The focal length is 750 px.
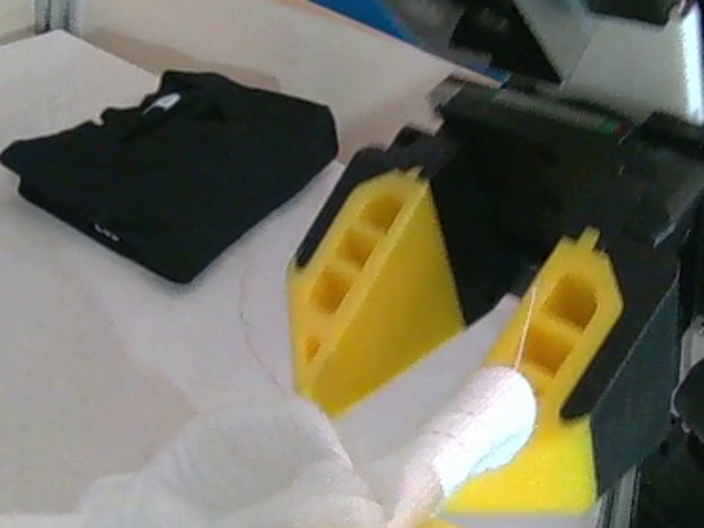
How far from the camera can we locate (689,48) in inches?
6.42

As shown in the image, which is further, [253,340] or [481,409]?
[253,340]

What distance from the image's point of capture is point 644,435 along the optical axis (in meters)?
0.162

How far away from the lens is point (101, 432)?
444 millimetres

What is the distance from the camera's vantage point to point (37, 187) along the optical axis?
0.571m

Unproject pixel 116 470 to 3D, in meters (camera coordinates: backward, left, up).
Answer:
(-0.427, 0.134, -0.117)

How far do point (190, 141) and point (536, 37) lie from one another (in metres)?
0.523

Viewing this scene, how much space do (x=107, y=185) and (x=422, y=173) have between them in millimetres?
439

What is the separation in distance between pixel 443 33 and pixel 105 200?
1.484 ft

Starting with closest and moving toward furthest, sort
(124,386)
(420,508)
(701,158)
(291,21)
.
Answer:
(420,508) → (701,158) → (124,386) → (291,21)

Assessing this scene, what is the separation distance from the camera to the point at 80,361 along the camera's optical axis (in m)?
0.482

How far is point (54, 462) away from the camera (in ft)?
1.380

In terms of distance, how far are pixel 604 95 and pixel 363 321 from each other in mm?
82

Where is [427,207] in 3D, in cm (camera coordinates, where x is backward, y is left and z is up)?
(-18.5, -1.9, 1.4)

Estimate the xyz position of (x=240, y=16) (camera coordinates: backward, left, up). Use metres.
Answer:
(-0.802, 0.118, 0.263)

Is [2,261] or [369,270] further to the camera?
[2,261]

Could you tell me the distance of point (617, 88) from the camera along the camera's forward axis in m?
0.179

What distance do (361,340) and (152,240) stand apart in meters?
0.403

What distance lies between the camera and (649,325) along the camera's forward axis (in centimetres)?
14.1

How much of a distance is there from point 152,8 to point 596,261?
2.594ft

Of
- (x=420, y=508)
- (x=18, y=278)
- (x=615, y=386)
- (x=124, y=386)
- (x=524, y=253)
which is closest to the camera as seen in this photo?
(x=420, y=508)

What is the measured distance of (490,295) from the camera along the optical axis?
0.221 metres

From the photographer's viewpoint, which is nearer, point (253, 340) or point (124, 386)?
point (124, 386)
